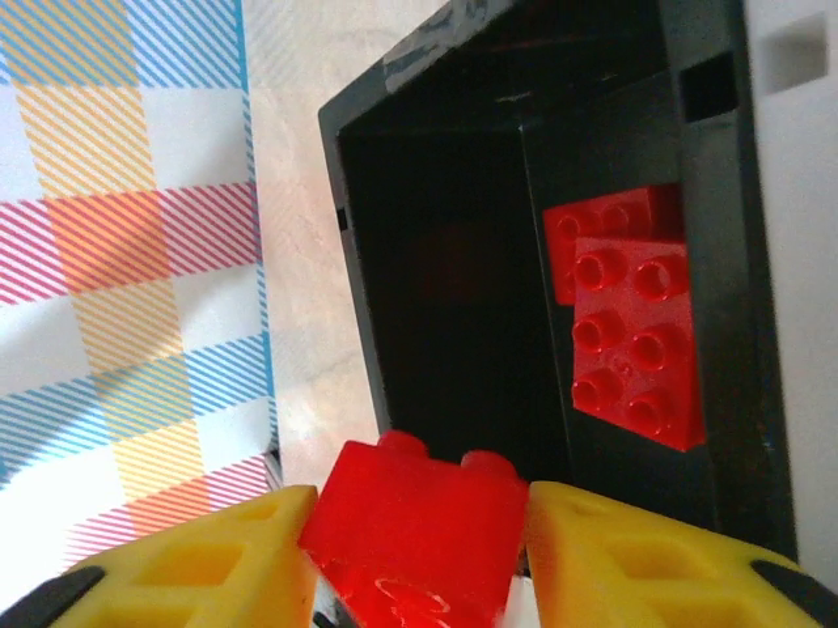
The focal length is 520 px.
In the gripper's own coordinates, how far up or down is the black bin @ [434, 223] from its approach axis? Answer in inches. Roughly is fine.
up: 1 inch

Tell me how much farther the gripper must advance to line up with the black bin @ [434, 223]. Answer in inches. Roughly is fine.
~4 inches

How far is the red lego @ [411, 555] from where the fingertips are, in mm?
~21 millimeters

